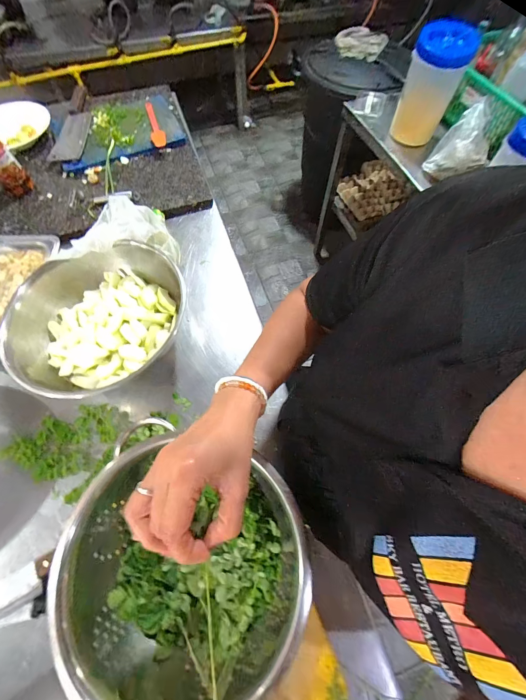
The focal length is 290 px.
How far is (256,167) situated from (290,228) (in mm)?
752

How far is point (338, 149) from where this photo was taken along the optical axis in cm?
126.7

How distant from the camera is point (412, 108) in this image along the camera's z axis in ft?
3.246

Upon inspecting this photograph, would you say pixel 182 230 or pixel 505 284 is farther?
pixel 182 230

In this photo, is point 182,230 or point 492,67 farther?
point 492,67

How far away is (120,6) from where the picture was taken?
64.17 inches

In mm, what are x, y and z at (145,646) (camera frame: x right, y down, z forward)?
(-139, 352, 343)

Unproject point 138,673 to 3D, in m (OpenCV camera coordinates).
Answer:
(-0.136, 0.355, 0.317)

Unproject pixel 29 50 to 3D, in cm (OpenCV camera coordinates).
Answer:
(-131.3, -168.5, 162.5)

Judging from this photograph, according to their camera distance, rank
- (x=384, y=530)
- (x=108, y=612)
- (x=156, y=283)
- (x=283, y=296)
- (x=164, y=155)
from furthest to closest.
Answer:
(x=283, y=296), (x=164, y=155), (x=156, y=283), (x=108, y=612), (x=384, y=530)

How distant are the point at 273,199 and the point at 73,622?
240.4 centimetres

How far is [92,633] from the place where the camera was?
322 mm

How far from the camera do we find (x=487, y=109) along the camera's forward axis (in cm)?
85.9

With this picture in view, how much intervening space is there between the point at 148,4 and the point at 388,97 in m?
1.690

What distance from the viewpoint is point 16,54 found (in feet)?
5.159

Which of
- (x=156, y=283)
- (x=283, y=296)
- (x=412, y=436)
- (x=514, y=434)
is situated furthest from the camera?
(x=283, y=296)

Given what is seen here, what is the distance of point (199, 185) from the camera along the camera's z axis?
79.1cm

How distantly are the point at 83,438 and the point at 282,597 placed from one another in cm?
41.4

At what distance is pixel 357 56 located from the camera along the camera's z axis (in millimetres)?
1357

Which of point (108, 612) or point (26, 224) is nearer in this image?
point (108, 612)

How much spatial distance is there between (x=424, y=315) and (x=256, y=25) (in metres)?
2.791

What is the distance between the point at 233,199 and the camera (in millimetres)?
2200

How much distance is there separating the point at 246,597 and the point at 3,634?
0.366 m
